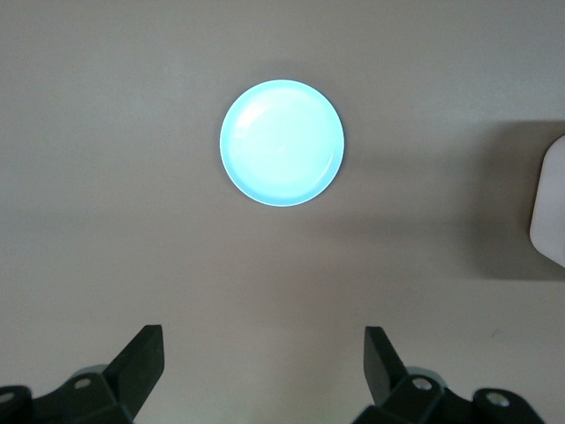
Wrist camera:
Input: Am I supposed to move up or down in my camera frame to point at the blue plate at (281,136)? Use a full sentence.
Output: To point straight at the blue plate, the robot's hand shifts in its camera picture up.
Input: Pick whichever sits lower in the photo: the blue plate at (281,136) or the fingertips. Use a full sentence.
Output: The fingertips are lower in the photo.
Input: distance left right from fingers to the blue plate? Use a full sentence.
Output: To line the gripper up with the blue plate, it needs to move 3 millimeters to the right.
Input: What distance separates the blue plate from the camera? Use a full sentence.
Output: The distance between the lens and the blue plate is 519 millimeters.
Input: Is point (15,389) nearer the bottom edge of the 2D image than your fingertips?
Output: Yes.
